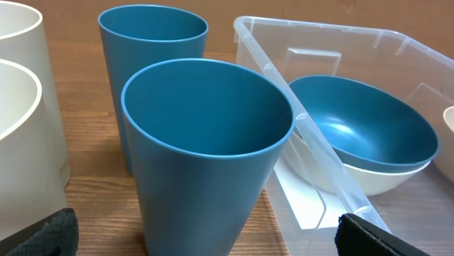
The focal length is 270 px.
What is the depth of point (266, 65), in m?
0.261
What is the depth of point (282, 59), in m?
0.411
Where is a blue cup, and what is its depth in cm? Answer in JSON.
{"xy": [208, 145], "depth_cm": 21.2}
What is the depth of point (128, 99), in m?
0.141
